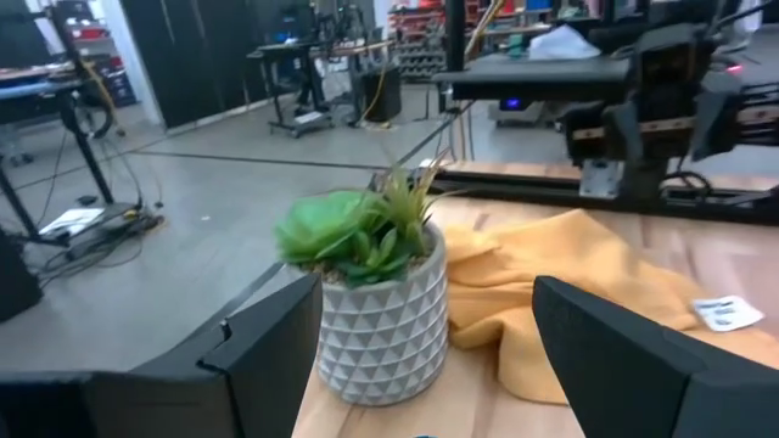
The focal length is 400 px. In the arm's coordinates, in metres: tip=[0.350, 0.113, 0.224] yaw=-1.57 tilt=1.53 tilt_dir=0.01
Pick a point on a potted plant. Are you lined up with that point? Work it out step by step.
Potted plant: at (379, 303)
Going straight down, the gripper lands: below the picture
Error right in the picture: about -0.029 m
Error up in the picture: about 0.141 m
Picture right, in the arm's axes = (cos(yaw), sin(yaw)) = (cos(-1.57), sin(-1.57)) = (0.001, -1.000)
Picture up, in the arm's axes = (-sin(yaw), cos(yaw)) = (1.000, 0.001)
Move = error right * picture right + error up * picture up = -0.029 * (0.001, -1.000) + 0.141 * (1.000, 0.001) = (0.141, 0.029) m
Goal = tip + move = (0.350, 0.113) + (0.141, 0.029) = (0.491, 0.142) m
Distance to move = sqrt(0.141^2 + 0.029^2) = 0.144 m
Lined up (within 0.02 m)? 0.144 >= 0.02, so no
